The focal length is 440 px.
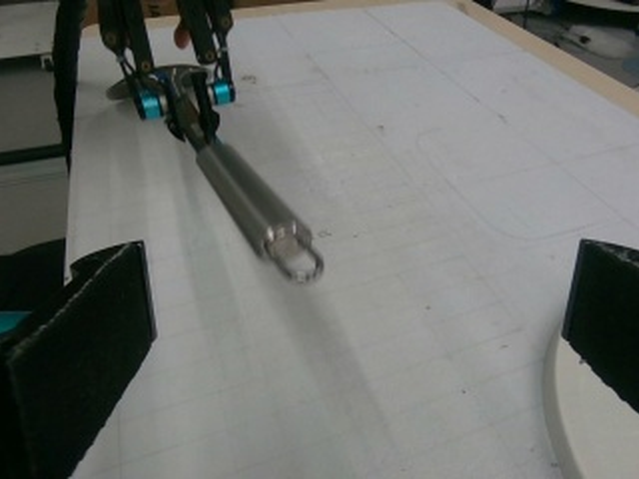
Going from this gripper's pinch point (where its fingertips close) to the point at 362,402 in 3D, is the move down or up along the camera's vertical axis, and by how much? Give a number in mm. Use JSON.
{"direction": "down", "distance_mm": 73}

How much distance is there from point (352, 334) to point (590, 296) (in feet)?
0.530

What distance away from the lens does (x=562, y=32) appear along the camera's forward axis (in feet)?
7.587

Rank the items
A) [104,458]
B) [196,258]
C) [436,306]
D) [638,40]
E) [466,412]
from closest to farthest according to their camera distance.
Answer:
1. [104,458]
2. [466,412]
3. [436,306]
4. [196,258]
5. [638,40]

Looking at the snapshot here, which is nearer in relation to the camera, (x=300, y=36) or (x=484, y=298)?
(x=484, y=298)

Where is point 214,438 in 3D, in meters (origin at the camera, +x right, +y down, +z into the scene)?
(-0.048, 0.091, 0.198)

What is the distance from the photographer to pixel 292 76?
1.495 feet

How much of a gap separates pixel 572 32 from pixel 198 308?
9.000ft

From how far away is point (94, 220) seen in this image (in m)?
0.295

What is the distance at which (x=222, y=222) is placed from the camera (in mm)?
297

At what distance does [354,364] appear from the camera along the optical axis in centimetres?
22.6

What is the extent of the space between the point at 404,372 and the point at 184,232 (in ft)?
0.546

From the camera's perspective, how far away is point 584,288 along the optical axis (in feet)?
0.290

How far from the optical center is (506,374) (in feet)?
0.738

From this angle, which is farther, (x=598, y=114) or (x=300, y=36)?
(x=300, y=36)

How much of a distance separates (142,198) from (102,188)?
35mm

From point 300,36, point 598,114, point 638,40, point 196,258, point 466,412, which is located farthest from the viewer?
point 638,40

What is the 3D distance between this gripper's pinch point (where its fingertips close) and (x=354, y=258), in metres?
0.167

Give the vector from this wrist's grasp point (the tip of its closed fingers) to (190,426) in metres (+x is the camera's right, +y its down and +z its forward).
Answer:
(-0.067, 0.081, 0.089)

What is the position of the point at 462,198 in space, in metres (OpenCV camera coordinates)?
(0.106, -0.030, 0.324)

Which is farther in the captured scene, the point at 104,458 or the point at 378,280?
the point at 378,280

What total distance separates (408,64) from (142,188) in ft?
1.062

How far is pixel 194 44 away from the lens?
0.266 metres

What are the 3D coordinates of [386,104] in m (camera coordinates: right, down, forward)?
(0.064, -0.130, 0.421)

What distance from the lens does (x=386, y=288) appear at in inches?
10.32

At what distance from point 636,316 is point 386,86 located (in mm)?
409

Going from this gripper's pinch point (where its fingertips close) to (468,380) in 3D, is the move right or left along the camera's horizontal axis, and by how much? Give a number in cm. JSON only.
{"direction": "right", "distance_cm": 6.9}
